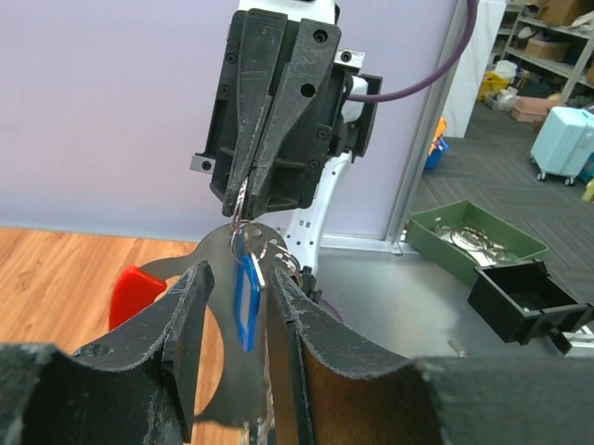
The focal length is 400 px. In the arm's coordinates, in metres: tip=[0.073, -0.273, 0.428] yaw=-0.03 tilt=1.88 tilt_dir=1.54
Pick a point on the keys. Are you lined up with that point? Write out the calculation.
Keys: pixel (249, 248)
Spot straight below the gripper: (233, 298)
Error right in the image ≈ 0.006 m
Error up in the image ≈ 0.013 m
Image right, in the arm's axes = (cos(yaw), sin(yaw)) = (cos(-0.03), sin(-0.03)) = (1.000, -0.030)
Image up, in the arm's axes = (-sin(yaw), cos(yaw)) = (0.030, 1.000)
Move = error right × image right + error up × image up = 0.006 × (1.000, -0.030) + 0.013 × (0.030, 1.000) = (0.006, 0.013) m
Target = tip + move = (0.073, -0.273) + (0.006, 0.013) = (0.079, -0.260) m
Length of the move = √(0.006² + 0.013²) = 0.014 m
Lined up (within 0.02 m)? 0.014 < 0.02, so yes
